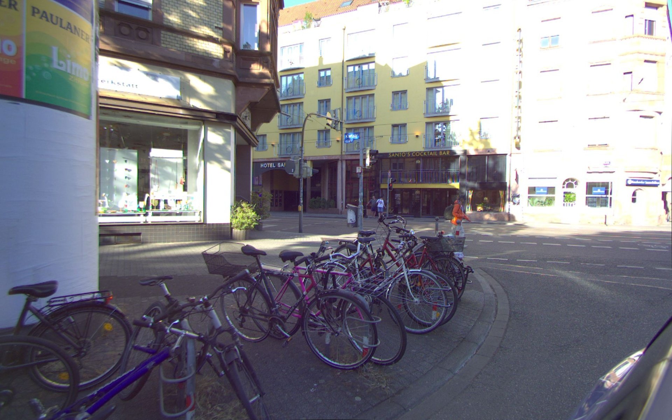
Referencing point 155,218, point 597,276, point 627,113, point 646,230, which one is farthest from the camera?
point 627,113

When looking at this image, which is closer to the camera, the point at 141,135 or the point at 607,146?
the point at 141,135

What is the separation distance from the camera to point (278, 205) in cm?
3971

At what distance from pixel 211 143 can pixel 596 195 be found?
3254 centimetres

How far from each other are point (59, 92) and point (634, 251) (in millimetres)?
13116

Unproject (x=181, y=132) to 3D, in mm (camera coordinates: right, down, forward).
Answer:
(-5220, -2455, 12047)

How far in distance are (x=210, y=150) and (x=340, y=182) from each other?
22380mm

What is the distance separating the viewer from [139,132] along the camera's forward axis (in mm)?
12067

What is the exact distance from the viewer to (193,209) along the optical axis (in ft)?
31.1

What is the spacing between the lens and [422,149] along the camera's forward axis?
93.0 feet

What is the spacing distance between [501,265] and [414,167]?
2086 centimetres

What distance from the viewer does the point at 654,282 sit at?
6301 mm

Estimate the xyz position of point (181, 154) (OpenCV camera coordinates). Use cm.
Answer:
(-428, -141, 993)

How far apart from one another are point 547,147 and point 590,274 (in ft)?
70.2

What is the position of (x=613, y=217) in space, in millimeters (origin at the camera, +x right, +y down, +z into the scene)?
(19070, 775, 23514)

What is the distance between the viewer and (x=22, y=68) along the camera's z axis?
110 inches

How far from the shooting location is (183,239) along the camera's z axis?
9.26 m

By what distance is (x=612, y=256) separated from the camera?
9.07 metres

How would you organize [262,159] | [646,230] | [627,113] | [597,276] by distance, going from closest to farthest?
[597,276] < [646,230] < [627,113] < [262,159]

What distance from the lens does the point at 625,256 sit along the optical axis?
913 centimetres

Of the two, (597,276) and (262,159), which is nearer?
(597,276)

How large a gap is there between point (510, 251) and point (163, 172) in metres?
9.99

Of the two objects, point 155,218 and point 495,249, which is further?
point 495,249
